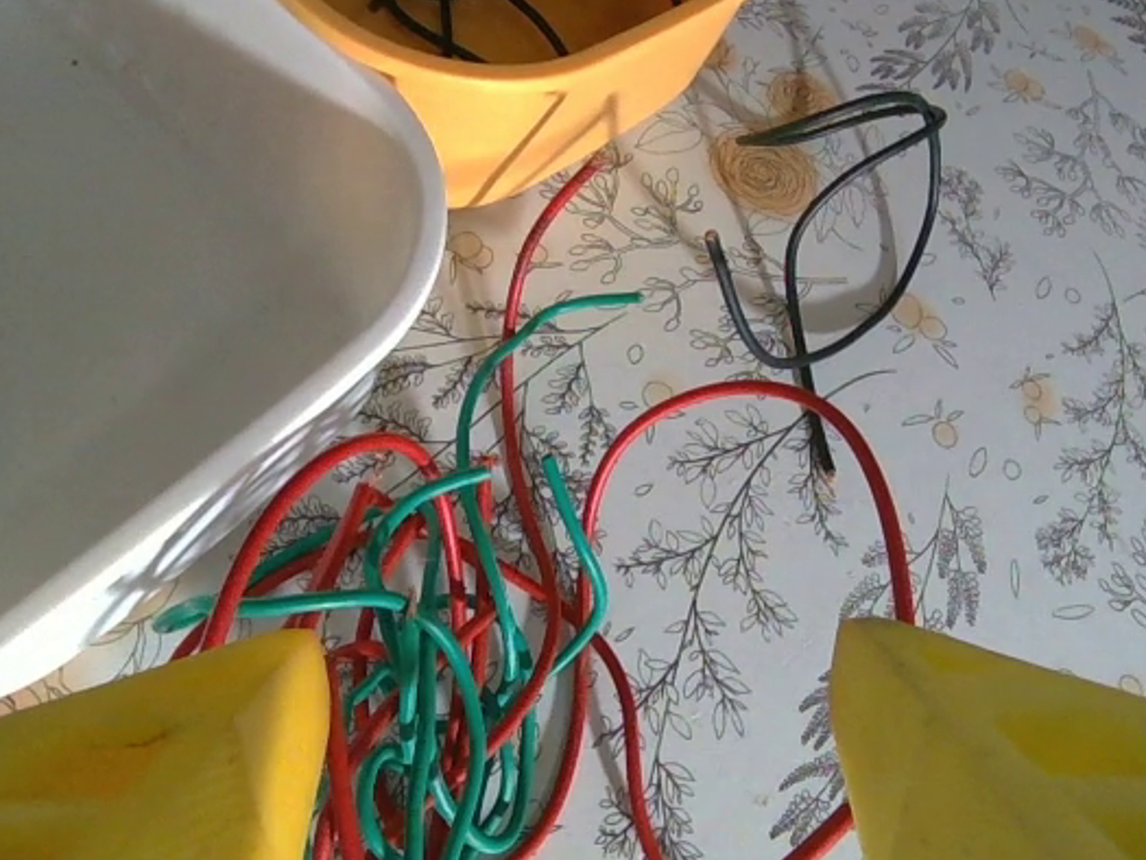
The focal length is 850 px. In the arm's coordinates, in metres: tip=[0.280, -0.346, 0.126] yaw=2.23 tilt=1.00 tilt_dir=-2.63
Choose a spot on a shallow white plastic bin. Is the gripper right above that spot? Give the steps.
Shallow white plastic bin: pixel (151, 223)
Where the gripper would land: (476, 757)
Gap right in the image ≈ -0.091 m
Gap up in the image ≈ 0.126 m
Image right, in the arm's axes = (cos(yaw), sin(yaw)) = (cos(2.23), sin(2.23)) = (-0.612, 0.790)
Image up, in the arm's axes = (-sin(yaw), cos(yaw)) = (-0.790, -0.612)
Move = gap right * image right + gap up * image up = -0.091 * (-0.612, 0.790) + 0.126 * (-0.790, -0.612) = (-0.044, -0.149) m
New position = tip + move = (0.280, -0.346) + (-0.044, -0.149) = (0.236, -0.495) m
Distance to move = sqrt((-0.044)^2 + (-0.149)^2) = 0.155 m
Lined up (within 0.02 m)? 0.155 >= 0.02, so no
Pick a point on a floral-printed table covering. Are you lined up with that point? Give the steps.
Floral-printed table covering: pixel (1053, 400)
Where the gripper would land: (476, 757)
Gap right in the image ≈ 0.179 m
Gap up in the image ≈ 0.104 m
Image right, in the arm's axes = (cos(yaw), sin(yaw)) = (cos(2.23), sin(2.23)) = (-0.612, 0.790)
Image up, in the arm's axes = (-sin(yaw), cos(yaw)) = (-0.790, -0.612)
Move = gap right * image right + gap up * image up = 0.179 * (-0.612, 0.790) + 0.104 * (-0.790, -0.612) = (-0.192, 0.078) m
New position = tip + move = (0.280, -0.346) + (-0.192, 0.078) = (0.088, -0.268) m
Distance to move = sqrt((-0.192)^2 + 0.078^2) = 0.207 m
Lined up (within 0.02 m)? 0.207 >= 0.02, so no
